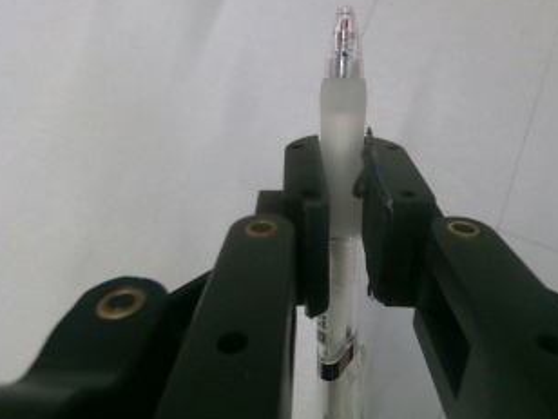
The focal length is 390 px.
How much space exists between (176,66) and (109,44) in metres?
0.041

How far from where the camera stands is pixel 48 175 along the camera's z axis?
8.43 inches

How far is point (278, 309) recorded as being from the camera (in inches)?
2.37

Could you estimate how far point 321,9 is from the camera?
0.204m

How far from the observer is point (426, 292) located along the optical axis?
0.079 metres

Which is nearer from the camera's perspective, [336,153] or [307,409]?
[336,153]

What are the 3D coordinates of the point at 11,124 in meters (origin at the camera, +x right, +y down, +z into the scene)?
(-0.142, -0.046, 0.222)

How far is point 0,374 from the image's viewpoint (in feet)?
0.659

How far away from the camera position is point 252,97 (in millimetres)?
203

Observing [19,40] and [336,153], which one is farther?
[19,40]

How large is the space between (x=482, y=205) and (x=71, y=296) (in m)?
0.204

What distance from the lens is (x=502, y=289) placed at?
0.198ft

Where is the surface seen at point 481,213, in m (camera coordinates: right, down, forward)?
(0.095, 0.002, 0.177)

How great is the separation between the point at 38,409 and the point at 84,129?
196 millimetres

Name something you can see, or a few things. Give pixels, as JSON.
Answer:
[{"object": "clear pen", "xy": [341, 173]}]

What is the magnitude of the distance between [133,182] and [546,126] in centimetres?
20.6

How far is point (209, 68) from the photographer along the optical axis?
0.687 ft

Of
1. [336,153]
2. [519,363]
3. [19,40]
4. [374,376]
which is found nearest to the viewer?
[519,363]
